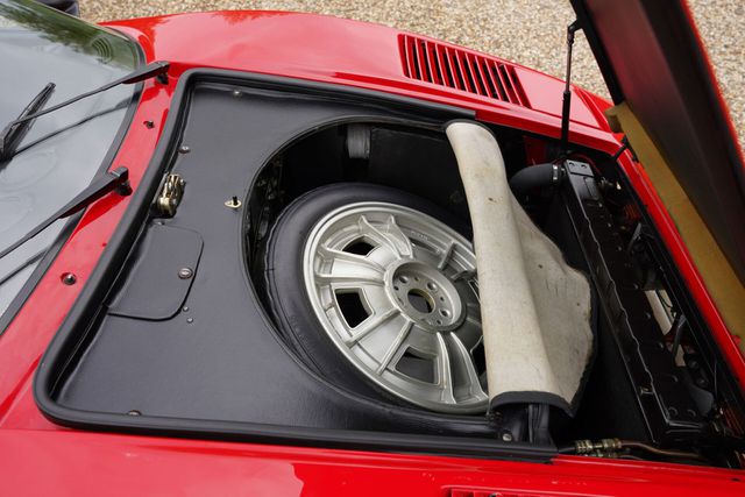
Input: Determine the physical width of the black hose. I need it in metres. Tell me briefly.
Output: About 0.06 metres, judging by the image.
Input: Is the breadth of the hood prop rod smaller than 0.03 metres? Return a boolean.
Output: true
